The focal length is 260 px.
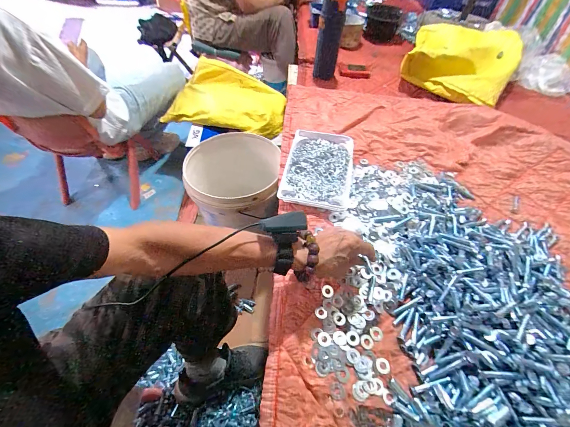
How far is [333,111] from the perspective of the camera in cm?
76.6

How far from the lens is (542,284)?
44.7 cm

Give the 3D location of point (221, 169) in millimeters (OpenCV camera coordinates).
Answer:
(-224, -153, 927)

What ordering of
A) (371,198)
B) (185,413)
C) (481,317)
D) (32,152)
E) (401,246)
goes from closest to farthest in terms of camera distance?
(481,317), (401,246), (371,198), (185,413), (32,152)

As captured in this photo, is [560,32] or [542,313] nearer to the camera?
[542,313]

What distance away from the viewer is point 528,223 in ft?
1.82

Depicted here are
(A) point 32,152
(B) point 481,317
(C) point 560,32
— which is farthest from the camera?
(A) point 32,152

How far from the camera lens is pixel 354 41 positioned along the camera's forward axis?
3.286ft

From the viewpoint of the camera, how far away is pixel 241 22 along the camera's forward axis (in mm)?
1057

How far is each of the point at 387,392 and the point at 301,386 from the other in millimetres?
126

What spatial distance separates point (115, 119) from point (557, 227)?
4.018 ft

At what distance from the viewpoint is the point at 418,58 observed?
0.77 meters

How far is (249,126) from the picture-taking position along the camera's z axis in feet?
3.16

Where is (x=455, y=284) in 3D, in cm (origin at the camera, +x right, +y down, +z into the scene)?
(27.8, 11.6, 43.2)

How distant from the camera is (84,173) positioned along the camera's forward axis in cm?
114.3

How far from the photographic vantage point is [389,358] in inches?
16.26

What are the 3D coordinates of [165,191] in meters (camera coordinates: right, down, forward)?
(-0.526, -0.095, 1.159)

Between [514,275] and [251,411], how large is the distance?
0.69 m

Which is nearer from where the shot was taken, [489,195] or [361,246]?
[361,246]

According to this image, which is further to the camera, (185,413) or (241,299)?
(241,299)

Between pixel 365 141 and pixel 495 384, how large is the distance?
1.807 ft

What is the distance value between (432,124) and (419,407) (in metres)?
0.66

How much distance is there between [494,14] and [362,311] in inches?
57.37
